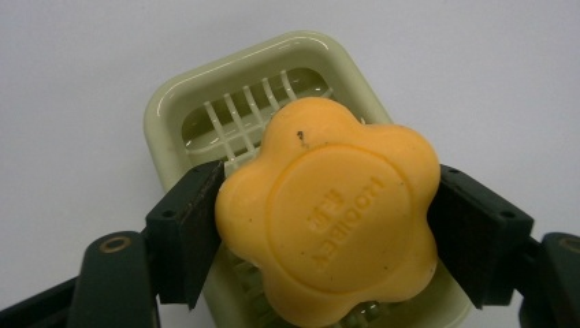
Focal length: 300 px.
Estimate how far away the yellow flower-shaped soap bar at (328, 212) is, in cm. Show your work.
Real size ~ 5.1 cm
Endpoints: (216, 210), (425, 214)
Apparent size = sqrt((425 - 216)**2 + (214 - 210)**2) = 209 px
Distance from the camera = focal length * real size / apparent size = 300 * 5.1 / 209 = 7.3 cm
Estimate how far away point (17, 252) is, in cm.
12.4
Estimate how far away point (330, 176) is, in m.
0.068
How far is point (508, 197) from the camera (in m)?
0.136
